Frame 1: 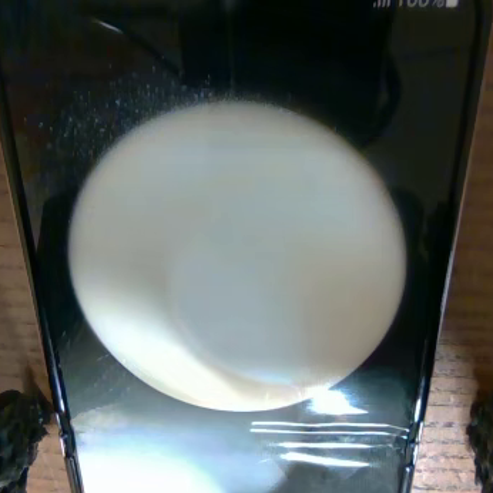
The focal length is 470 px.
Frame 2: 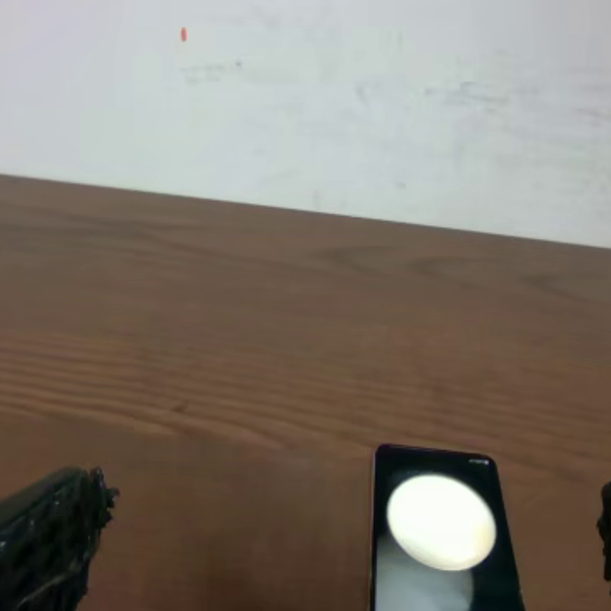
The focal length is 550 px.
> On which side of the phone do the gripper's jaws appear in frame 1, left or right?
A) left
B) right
A
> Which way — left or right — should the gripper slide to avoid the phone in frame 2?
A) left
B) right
A
